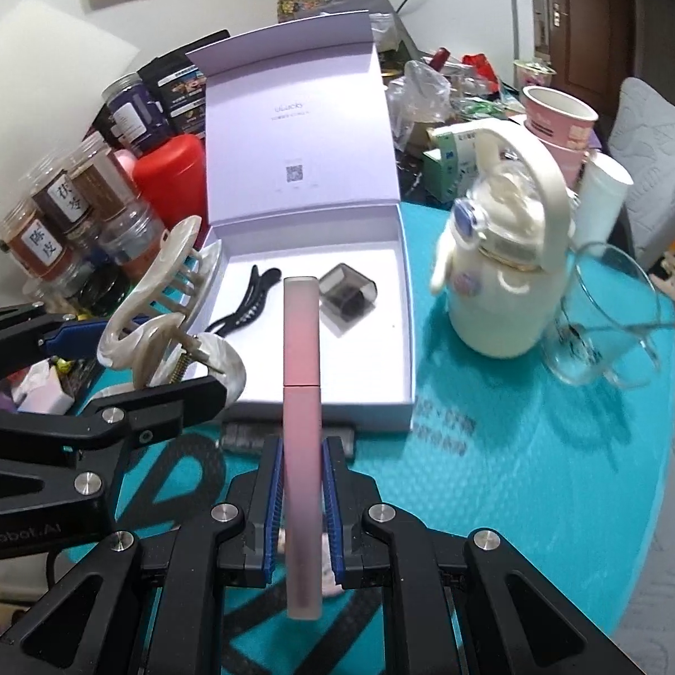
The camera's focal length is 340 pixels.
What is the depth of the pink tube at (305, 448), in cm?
11.0
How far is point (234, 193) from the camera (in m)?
0.364
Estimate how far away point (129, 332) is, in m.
0.136
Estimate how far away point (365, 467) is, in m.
0.265
